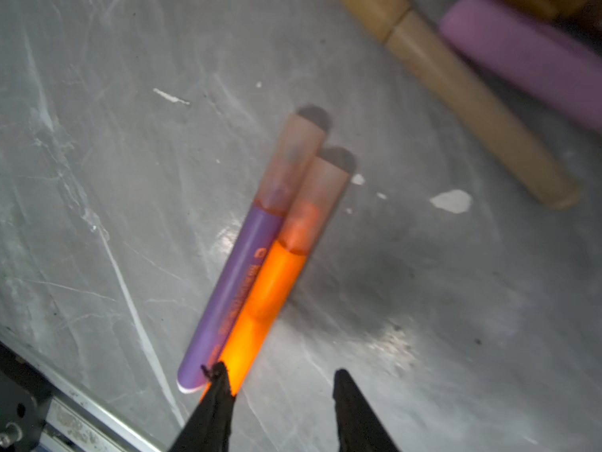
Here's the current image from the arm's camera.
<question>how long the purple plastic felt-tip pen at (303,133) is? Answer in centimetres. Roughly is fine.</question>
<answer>14 cm.</answer>
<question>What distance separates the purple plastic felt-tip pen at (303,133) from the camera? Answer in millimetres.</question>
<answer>100 mm.</answer>
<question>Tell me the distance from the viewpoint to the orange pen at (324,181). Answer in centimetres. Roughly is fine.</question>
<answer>10 cm.</answer>
